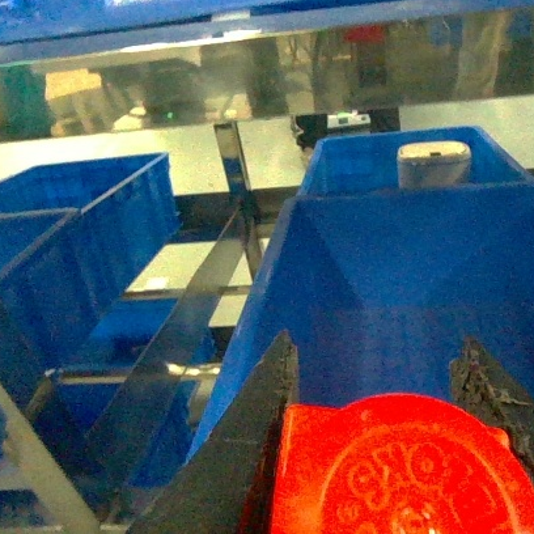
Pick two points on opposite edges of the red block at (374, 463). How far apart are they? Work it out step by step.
Real span ~ 3.2 cm
Edges: (278, 463), (520, 463)
Span in pixels = 520 - 278 = 242 px
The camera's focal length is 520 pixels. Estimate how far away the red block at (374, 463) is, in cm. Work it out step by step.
Distance from the camera = focal length * real span / span in pixels = 520 * 3.2 / 242 = 6.9 cm
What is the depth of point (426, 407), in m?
0.074
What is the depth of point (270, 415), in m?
0.072
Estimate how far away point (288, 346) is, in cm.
9.2
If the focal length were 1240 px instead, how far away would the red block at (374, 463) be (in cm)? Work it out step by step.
Distance from the camera = focal length * real span / span in pixels = 1240 * 3.2 / 242 = 16.4 cm
